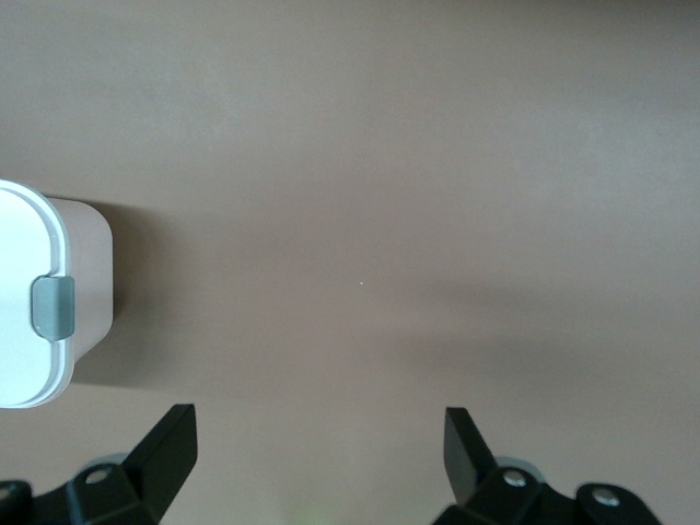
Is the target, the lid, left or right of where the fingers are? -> Left.
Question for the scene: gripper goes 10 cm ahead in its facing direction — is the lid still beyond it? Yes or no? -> Yes.
